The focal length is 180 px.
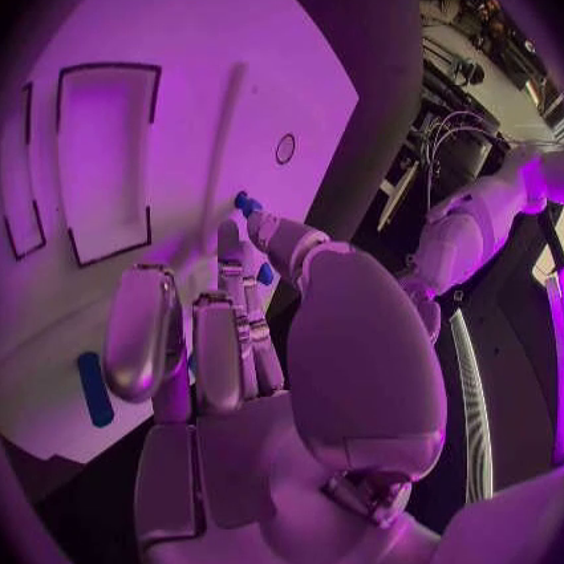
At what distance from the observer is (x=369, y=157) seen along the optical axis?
0.944 ft

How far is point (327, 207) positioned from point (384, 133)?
18.9 cm

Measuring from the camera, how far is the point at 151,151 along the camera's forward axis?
2.58 inches

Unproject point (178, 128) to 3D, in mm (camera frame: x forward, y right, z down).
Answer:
(69, -53, -63)

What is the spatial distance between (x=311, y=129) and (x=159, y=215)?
0.14m

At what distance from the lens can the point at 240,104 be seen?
8.4 centimetres

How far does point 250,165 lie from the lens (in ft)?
0.39

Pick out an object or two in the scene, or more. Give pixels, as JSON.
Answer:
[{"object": "blue bar", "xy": [93, 388]}]

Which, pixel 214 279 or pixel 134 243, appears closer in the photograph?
pixel 134 243

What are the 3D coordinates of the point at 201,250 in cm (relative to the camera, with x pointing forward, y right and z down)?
(13.1, -6.4, -2.0)

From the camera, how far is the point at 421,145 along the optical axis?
865 mm

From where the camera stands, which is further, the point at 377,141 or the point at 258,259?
the point at 377,141

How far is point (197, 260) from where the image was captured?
0.13m

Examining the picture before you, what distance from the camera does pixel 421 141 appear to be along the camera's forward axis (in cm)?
83.6

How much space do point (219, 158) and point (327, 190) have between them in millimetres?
180

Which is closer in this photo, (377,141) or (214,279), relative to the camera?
(214,279)

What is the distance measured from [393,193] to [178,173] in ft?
4.87

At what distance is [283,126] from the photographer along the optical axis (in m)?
0.12
